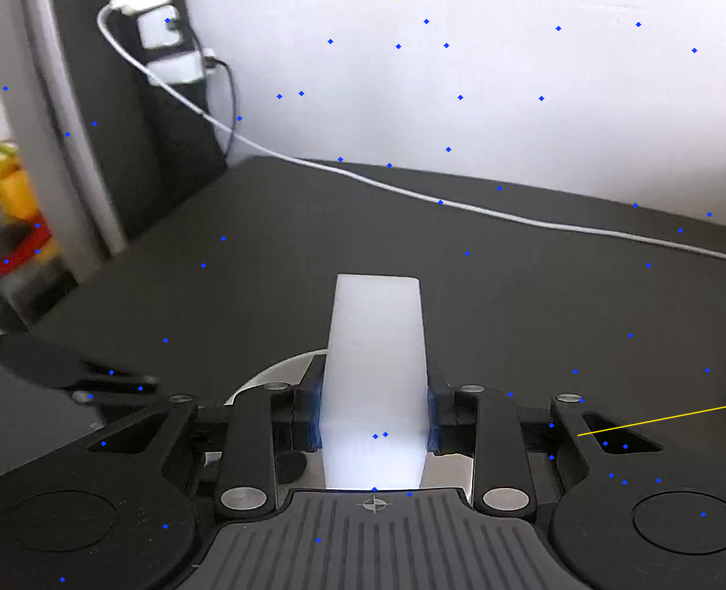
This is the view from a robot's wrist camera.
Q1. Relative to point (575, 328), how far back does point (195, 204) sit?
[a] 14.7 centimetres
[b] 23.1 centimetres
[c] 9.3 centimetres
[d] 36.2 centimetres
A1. b

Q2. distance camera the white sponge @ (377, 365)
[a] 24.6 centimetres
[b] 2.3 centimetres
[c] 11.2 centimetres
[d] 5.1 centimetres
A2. c

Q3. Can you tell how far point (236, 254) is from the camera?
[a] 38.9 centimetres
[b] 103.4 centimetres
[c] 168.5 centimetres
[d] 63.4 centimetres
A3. a

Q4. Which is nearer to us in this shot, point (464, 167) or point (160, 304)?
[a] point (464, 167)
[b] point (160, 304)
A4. b

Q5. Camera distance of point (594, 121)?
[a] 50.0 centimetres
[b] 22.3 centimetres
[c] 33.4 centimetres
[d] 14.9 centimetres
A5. c

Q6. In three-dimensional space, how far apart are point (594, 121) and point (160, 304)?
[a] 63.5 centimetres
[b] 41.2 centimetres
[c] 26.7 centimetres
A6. b

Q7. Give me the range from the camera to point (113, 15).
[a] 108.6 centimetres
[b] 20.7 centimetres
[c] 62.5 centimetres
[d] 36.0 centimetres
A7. d

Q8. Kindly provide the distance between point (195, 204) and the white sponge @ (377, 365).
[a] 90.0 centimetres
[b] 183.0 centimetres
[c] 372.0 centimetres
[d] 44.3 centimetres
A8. d

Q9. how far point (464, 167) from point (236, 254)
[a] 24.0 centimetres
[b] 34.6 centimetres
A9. a

